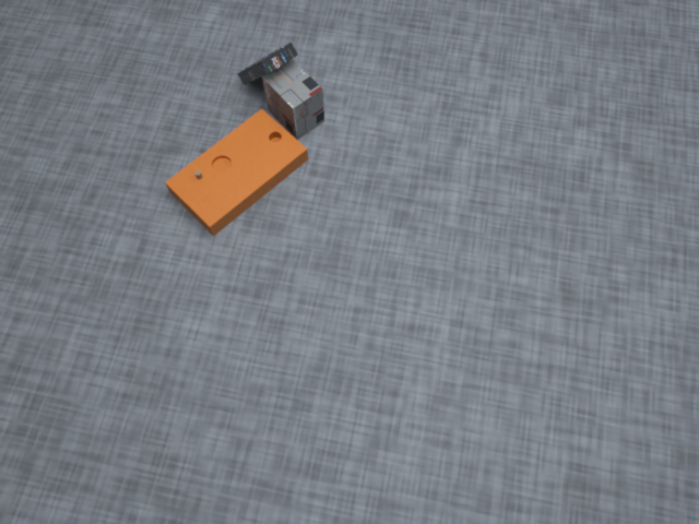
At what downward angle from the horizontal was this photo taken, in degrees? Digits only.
66
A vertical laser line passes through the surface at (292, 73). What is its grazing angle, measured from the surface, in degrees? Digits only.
90
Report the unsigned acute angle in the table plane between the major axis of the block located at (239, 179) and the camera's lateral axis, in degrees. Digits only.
44
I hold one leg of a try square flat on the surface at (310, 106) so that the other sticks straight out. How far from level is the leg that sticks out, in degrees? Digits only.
0
